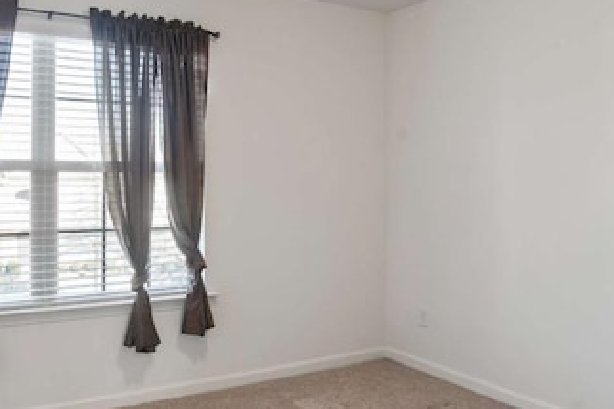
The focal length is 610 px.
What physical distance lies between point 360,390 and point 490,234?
1.27 meters

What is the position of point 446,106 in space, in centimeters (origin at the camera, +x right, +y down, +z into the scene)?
(92, -66, 420)

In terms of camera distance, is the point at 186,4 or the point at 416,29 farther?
the point at 416,29

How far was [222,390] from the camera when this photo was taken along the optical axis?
12.7 ft

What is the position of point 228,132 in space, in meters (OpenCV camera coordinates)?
(-0.51, -0.46, 3.88)

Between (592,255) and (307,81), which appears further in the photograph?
(307,81)

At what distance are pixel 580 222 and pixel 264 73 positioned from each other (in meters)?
2.06

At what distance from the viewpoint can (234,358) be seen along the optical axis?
13.1ft

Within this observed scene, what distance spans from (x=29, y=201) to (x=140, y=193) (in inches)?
23.9

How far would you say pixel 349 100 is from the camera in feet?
14.6

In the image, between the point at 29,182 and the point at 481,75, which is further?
the point at 481,75

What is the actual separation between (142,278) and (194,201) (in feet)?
1.80

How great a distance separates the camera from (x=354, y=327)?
4558 mm

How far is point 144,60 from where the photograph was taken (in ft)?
11.4

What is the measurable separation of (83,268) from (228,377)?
120 cm

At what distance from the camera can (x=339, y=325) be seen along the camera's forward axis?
448 centimetres

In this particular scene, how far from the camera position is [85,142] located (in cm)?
339

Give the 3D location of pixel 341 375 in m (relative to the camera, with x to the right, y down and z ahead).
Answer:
(0.22, 1.16, 4.26)

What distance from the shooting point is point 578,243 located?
349 centimetres

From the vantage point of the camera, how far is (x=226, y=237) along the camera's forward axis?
3926 mm

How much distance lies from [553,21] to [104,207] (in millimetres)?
2754
